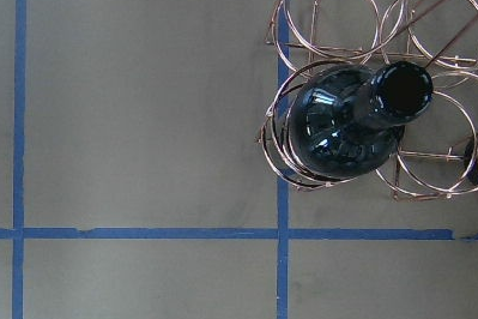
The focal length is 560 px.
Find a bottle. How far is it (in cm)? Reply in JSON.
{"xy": [350, 114], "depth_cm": 30.7}
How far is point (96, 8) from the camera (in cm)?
51.2
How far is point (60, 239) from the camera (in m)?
0.51
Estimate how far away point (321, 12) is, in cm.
50.7
